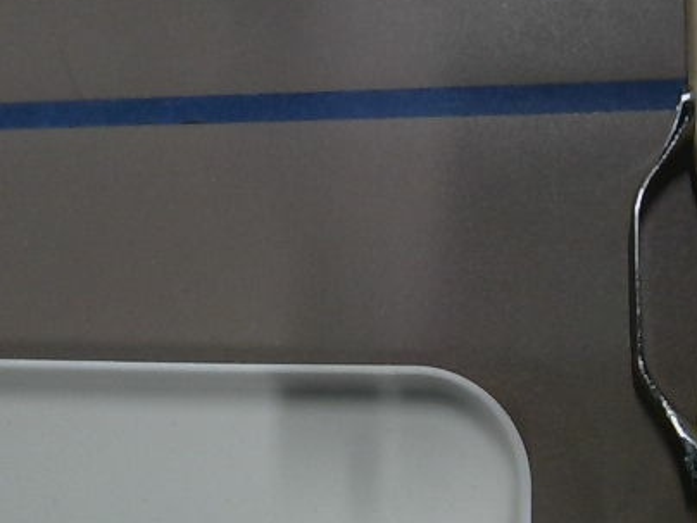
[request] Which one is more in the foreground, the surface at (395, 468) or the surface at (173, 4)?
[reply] the surface at (395, 468)
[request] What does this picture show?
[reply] It shows a grey-brown surface with a blue stripe, part of a pale tray-like object and a shiny bent metal piece at the right edge.
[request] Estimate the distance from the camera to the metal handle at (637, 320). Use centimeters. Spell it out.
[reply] twenty-three centimetres
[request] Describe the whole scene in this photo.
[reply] A plain grey-brown surface fills most of the view, with a blue strip running across its upper part. The rounded corner of a pale, shallow tray-like object shows at the lower left. A shiny, bent metal piece runs along the right edge.
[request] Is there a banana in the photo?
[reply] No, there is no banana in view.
